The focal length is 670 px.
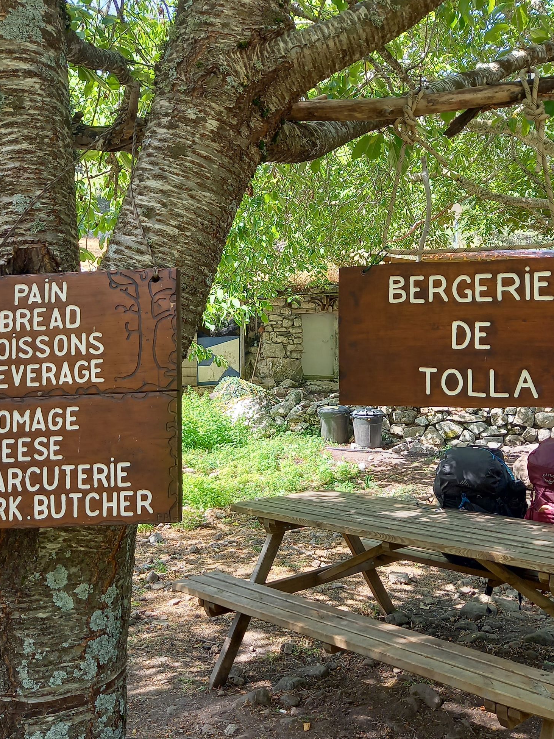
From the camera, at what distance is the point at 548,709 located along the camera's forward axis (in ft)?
6.93

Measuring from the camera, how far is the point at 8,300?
1.61m

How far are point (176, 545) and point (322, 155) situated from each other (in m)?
3.95

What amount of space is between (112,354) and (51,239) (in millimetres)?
501

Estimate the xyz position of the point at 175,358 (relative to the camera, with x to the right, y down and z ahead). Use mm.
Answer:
(-242, -25, 1599)

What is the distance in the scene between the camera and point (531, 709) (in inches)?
84.3

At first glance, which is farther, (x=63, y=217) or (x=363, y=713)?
(x=363, y=713)

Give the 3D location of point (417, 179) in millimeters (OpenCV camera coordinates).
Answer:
(1596, -2156, 7587)

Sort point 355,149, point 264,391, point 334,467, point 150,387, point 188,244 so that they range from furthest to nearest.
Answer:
point 264,391 > point 334,467 > point 355,149 > point 188,244 > point 150,387

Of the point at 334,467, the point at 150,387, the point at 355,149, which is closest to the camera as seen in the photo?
the point at 150,387

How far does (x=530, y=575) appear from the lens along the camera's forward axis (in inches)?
124

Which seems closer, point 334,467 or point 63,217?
point 63,217

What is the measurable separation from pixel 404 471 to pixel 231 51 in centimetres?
705

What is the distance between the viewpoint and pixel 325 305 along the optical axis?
602 inches

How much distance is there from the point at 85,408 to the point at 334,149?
1.60 meters

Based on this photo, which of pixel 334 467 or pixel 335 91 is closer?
pixel 335 91

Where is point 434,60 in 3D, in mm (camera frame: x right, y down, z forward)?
(1670, -3284, 7119)

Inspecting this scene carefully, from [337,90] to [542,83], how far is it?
169 centimetres

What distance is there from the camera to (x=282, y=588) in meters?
3.64

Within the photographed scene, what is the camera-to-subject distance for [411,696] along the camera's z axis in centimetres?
313

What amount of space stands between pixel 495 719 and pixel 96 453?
7.94 feet

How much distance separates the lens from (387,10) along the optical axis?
2.08m

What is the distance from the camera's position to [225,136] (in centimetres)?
195
